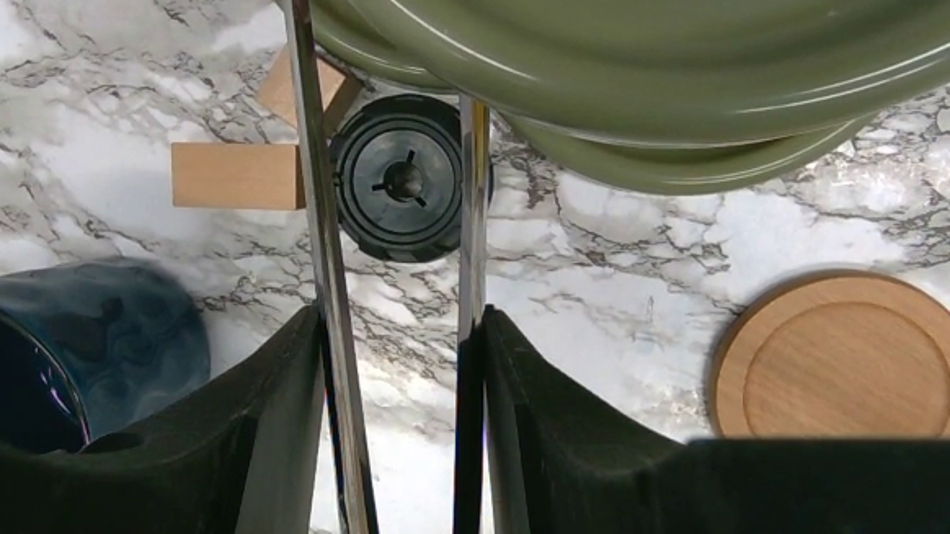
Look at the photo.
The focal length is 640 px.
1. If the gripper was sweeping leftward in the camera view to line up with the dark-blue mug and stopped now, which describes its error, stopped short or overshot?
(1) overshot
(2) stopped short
(2)
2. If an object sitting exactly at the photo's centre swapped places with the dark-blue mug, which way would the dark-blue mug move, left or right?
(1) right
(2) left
(1)
